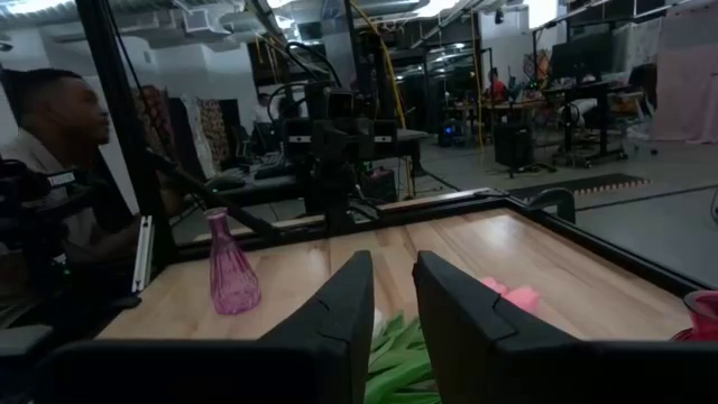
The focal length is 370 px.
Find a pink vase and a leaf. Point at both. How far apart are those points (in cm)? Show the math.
Pink vase: pixel (232, 278), depth ≈ 51.1 cm
Leaf: pixel (412, 369), depth ≈ 32.1 cm
Gap across the image ≈ 23.0 cm
Depth gap = 51.1 − 32.1 = 19.0 cm
Total distance = √(gap across the image² + depth gap²) = √(23.0² + 19.0²) = 29.8 cm
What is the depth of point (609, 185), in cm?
334.1
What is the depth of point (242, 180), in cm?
116.5
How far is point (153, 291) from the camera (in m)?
0.614
